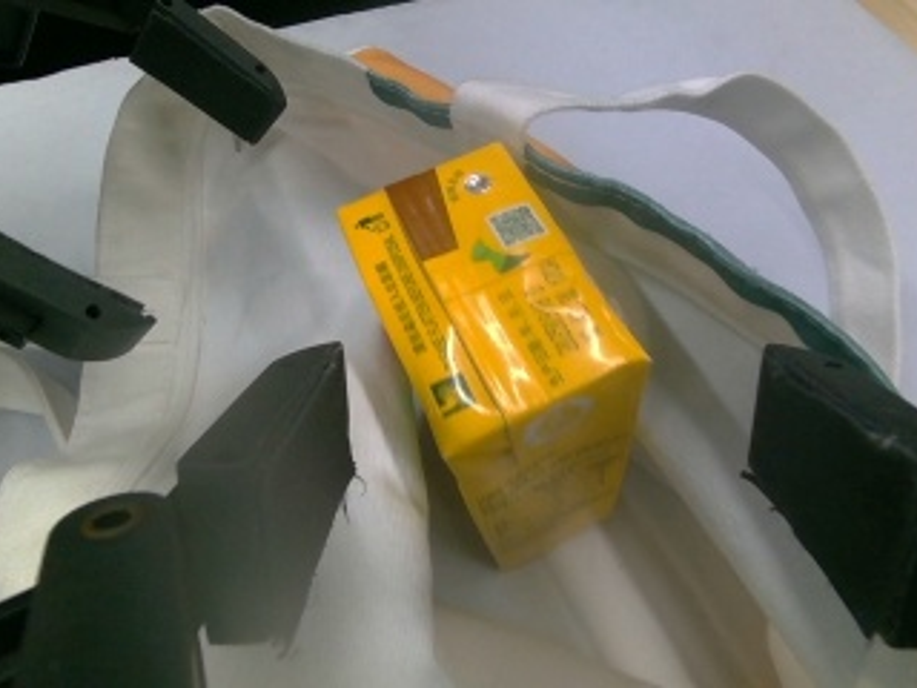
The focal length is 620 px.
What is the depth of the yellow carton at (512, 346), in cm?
11.1
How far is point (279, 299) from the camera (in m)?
0.199
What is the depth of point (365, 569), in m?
0.107
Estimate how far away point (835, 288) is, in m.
0.211
